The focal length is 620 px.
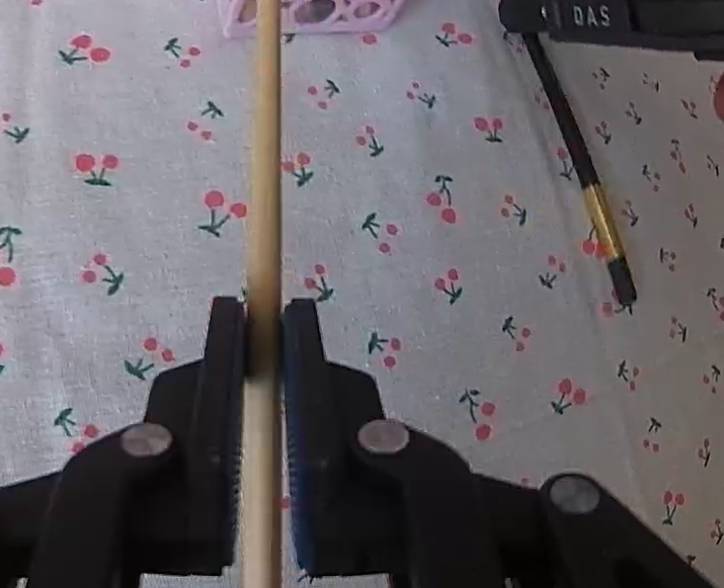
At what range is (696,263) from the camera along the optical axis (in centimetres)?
25.7

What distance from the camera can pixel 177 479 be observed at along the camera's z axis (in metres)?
0.08

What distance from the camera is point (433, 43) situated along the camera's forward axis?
22.7 cm

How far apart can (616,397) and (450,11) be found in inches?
6.55

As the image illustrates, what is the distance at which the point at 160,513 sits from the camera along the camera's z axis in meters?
0.07

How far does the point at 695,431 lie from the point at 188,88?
0.792ft

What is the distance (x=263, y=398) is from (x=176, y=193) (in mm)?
87

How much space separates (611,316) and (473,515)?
0.18 m

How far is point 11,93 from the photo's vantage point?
161 millimetres

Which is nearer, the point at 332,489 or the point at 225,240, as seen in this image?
the point at 332,489

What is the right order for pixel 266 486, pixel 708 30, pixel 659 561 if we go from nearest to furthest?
pixel 659 561 < pixel 266 486 < pixel 708 30

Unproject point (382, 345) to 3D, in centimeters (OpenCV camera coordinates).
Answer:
(0.6, 1.6, 19.1)

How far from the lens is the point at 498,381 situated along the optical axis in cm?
20.4

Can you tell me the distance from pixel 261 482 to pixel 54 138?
0.12m

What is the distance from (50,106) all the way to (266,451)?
12.6 centimetres

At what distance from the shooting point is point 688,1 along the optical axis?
0.545ft

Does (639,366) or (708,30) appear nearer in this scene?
(708,30)

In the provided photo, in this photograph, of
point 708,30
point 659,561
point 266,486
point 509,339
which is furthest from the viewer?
point 509,339

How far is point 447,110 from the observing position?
221mm

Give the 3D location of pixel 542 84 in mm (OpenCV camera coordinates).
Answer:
(78, -84, 245)

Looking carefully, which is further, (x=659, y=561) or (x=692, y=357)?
(x=692, y=357)

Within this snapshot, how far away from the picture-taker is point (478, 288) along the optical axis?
0.685 ft

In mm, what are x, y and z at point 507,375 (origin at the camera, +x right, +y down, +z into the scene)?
(49, 29, 206)
